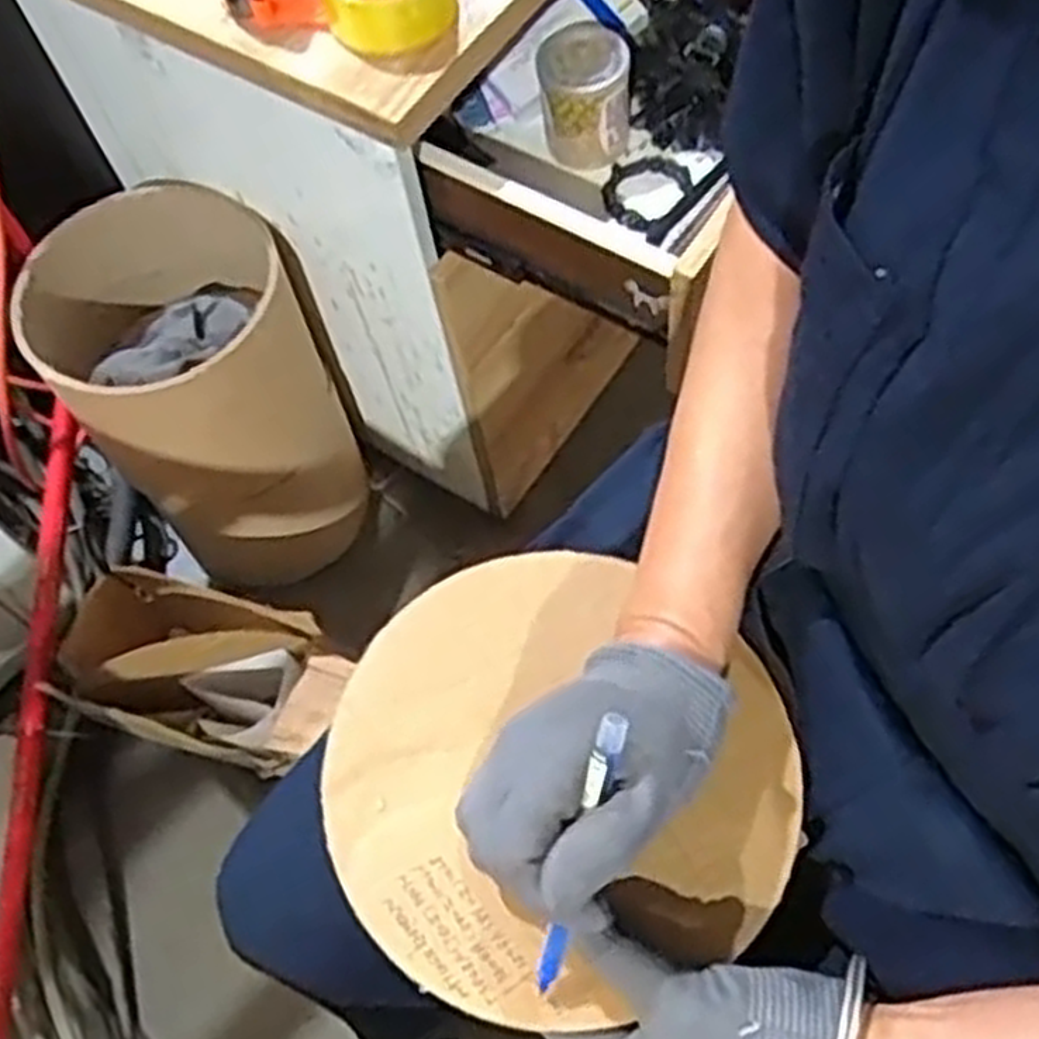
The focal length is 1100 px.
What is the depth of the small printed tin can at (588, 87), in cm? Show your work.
Edges: (578, 21), (597, 170)
True size ≈ 11.3 cm
Size in pixels = sqrt((597 - 578)^2 + (170 - 21)^2) = 150 px
Depth = focal length * true size / size in pixels = 1100 * 11.3 / 150 = 82.9 cm
